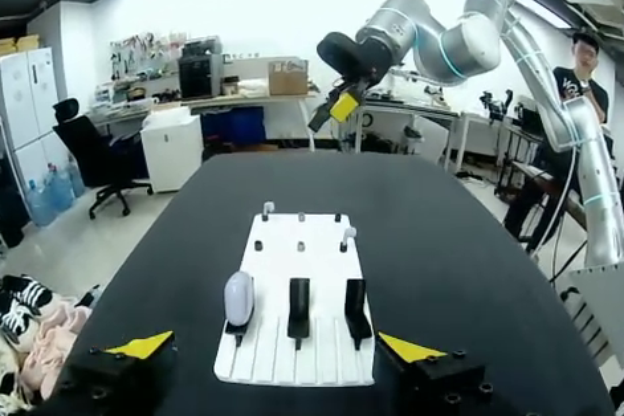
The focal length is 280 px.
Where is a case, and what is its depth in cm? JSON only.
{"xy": [236, 296], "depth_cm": 25.8}
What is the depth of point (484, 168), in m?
2.949
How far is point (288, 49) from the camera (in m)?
2.554
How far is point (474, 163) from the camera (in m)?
2.989
